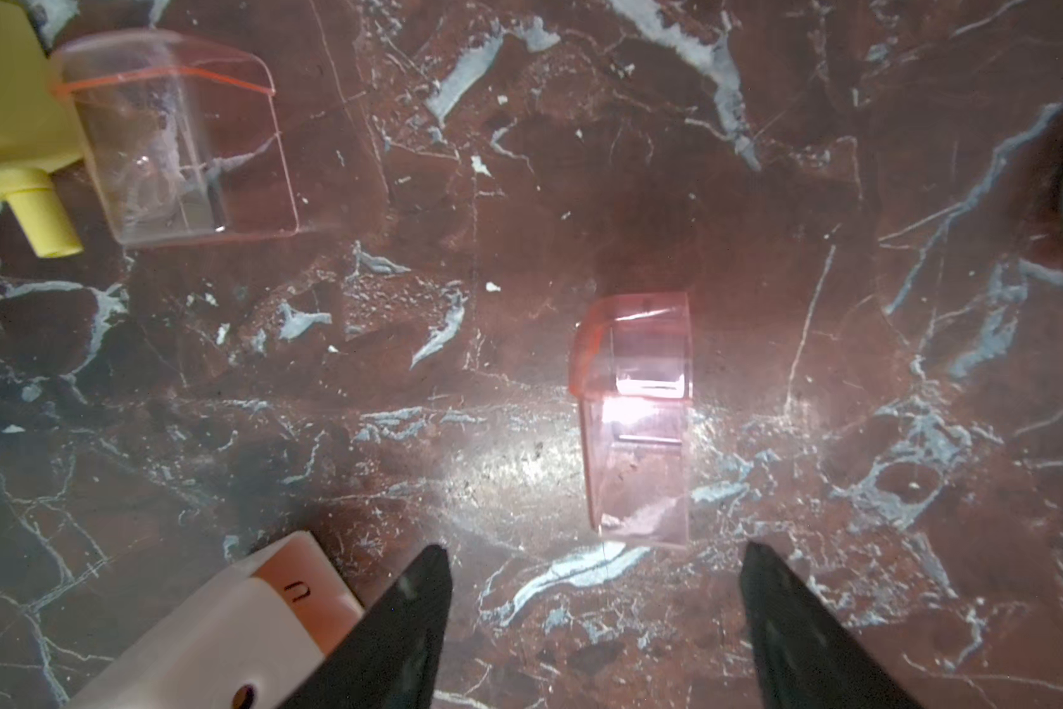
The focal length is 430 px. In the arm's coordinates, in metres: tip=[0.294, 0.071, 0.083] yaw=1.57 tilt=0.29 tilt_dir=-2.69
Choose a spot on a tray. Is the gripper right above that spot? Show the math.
Tray: pixel (637, 422)
Where the gripper would land: (620, 422)
Error right in the image ≈ 0.007 m
Error up in the image ≈ 0.000 m
Image right, in the arm's axes = (cos(yaw), sin(yaw)) = (cos(1.57), sin(1.57)) = (0.001, 1.000)
Image up, in the arm's axes = (-sin(yaw), cos(yaw)) = (-1.000, 0.001)
Move = error right × image right + error up × image up = 0.007 × (0.001, 1.000) + 0.000 × (-1.000, 0.001) = (0.000, 0.007) m
Goal = tip + move = (0.294, 0.071) + (0.000, 0.007) = (0.294, 0.078) m
Length of the move = √(0.000² + 0.007²) = 0.007 m
Lined up (within 0.02 m)? 0.007 < 0.02, so yes
